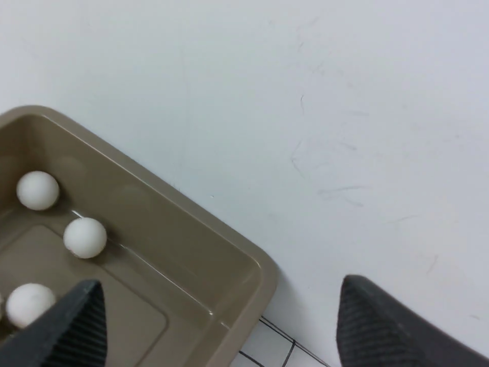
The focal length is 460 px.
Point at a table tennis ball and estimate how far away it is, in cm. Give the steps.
Location: (38, 189)
Edge pixels: (38, 171), (38, 210)
Size in pixels = 210 − 171 = 39 px
Physical size ≈ 4.0 cm
Depth = focal length × physical size / size in pixels = 460 × 4.0 / 39 = 47.2 cm
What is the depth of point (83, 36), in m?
0.382
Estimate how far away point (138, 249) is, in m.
0.489
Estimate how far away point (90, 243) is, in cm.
45.3
